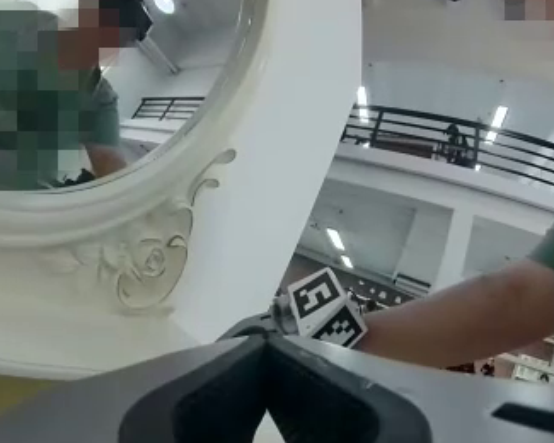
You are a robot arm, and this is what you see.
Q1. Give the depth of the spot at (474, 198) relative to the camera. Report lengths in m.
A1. 2.44

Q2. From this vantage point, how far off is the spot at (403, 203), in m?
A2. 2.99

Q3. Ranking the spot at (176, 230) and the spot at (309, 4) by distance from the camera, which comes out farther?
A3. spot at (309, 4)

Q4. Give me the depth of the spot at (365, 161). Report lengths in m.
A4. 2.99

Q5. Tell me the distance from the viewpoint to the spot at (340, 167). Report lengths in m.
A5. 3.15

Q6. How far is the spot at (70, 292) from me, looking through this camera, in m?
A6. 0.25

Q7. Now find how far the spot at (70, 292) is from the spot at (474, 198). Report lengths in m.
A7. 3.26

